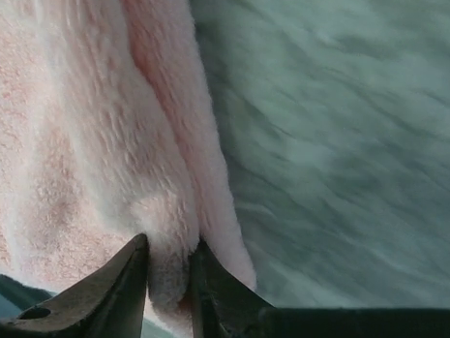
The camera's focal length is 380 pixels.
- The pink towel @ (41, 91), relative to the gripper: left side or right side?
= left
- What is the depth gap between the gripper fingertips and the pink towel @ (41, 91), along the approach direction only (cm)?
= 3.5
